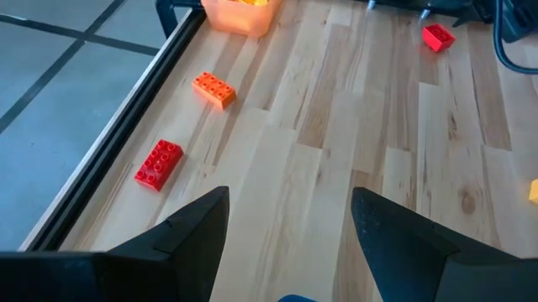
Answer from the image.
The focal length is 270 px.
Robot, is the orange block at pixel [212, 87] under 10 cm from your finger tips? No.
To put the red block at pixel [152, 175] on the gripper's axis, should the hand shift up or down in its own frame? down
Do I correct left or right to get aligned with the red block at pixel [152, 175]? left
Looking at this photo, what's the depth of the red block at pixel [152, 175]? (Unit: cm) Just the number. 34.0
